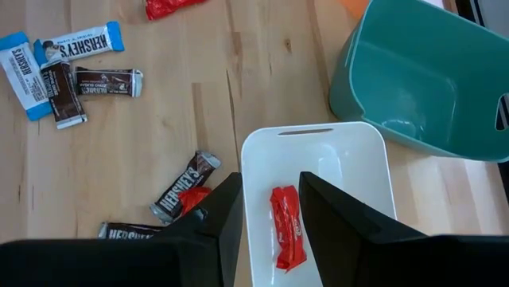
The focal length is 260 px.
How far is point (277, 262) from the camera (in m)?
0.281
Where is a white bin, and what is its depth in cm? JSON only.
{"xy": [336, 151], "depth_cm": 31.4}
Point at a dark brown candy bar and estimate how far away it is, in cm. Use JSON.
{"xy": [203, 163], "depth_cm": 28.7}
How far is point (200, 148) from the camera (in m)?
0.297
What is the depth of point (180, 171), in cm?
29.0
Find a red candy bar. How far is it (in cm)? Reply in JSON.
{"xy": [292, 257], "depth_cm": 27.4}
